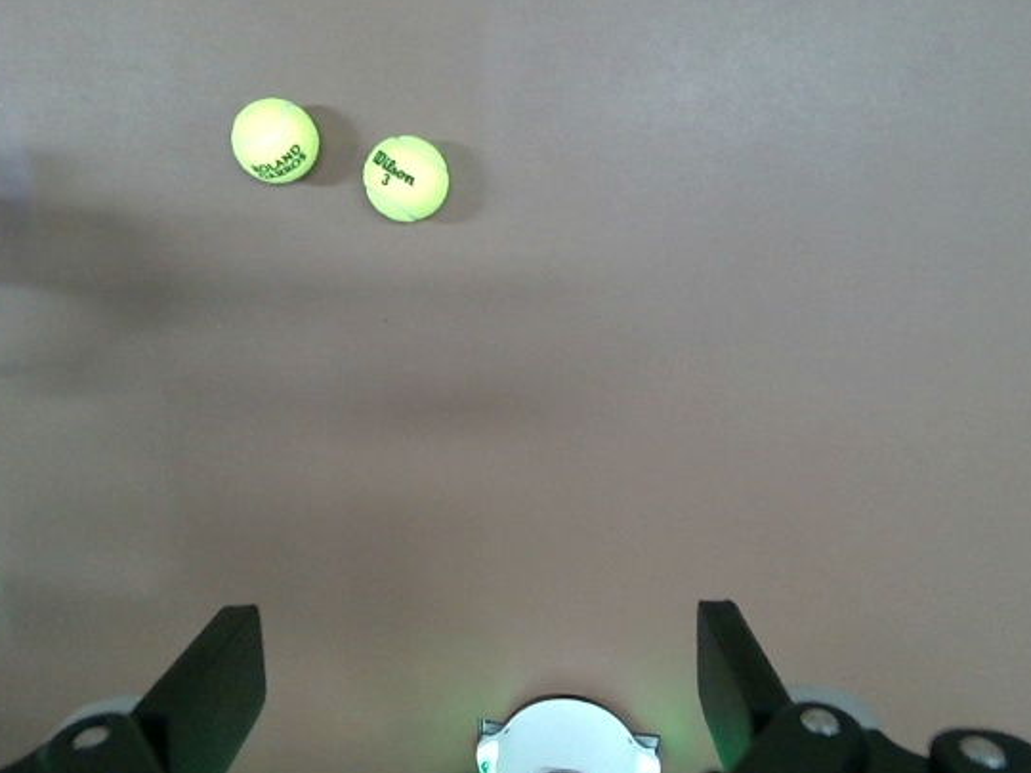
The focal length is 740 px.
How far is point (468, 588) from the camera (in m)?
0.735
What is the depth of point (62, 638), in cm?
79.4
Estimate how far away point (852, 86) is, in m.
0.593
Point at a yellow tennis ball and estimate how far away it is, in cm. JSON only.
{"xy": [277, 142], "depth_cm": 58.3}
